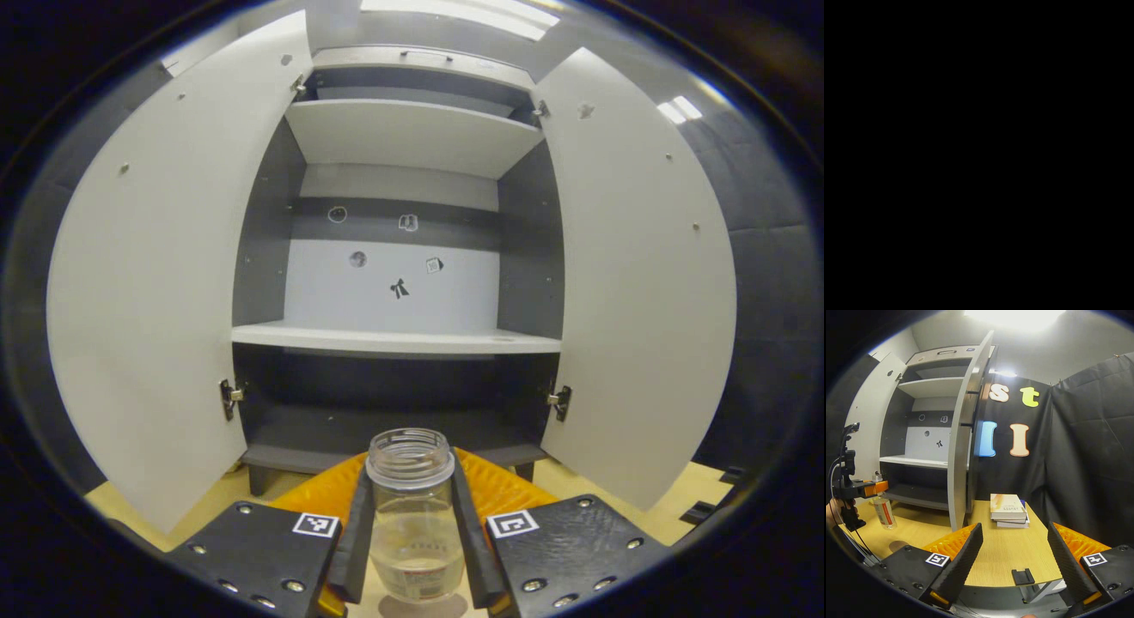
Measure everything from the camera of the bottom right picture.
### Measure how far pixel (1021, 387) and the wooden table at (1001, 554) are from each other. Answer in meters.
~1.452 m

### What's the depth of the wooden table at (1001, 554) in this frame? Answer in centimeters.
~43.5 cm

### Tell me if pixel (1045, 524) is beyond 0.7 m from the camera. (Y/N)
Y

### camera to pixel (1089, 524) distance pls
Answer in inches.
~21.9 in

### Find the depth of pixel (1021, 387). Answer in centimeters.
~107.7 cm

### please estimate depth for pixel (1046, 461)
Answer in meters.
~1.049 m

